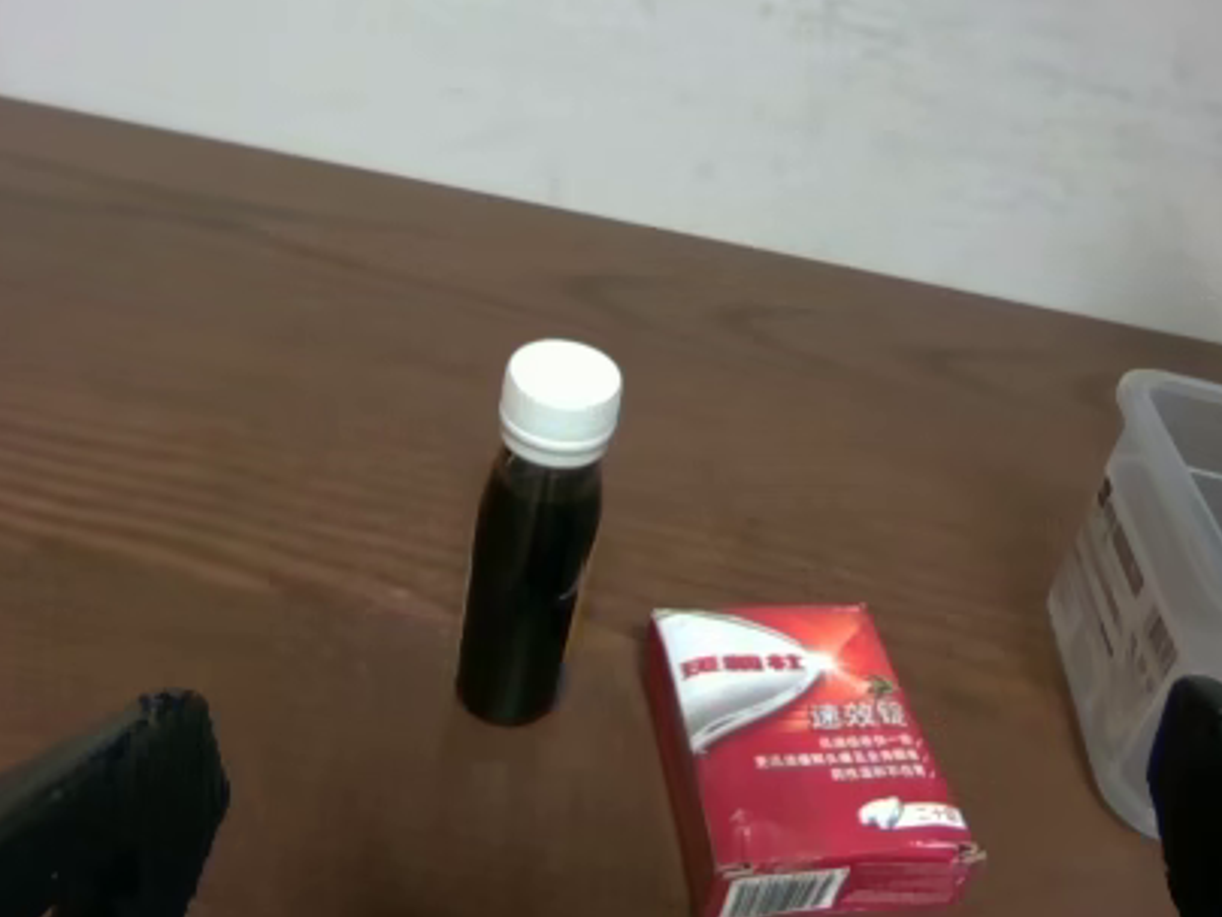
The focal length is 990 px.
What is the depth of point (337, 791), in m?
0.264
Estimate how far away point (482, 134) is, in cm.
57.0
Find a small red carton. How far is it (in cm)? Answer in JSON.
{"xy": [821, 824], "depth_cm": 24.4}
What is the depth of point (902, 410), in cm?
48.9
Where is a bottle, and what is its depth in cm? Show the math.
Position in the image: (539, 519)
Endpoints: (480, 522), (589, 543)
Span in the image = √((589 - 480)² + (543 - 522)²) = 111 px
Physical span ≈ 2.9 cm
Depth = focal length · physical span / span in the image = 990 · 2.9 / 111 = 25.9 cm
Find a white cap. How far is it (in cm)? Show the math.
Position in the image: (567, 379)
Endpoints: (547, 465), (571, 343)
Span in the image = √((571 - 547)² + (465 - 343)²) = 124 px
Physical span ≈ 3.1 cm
Depth = focal length · physical span / span in the image = 990 · 3.1 / 124 = 24.8 cm
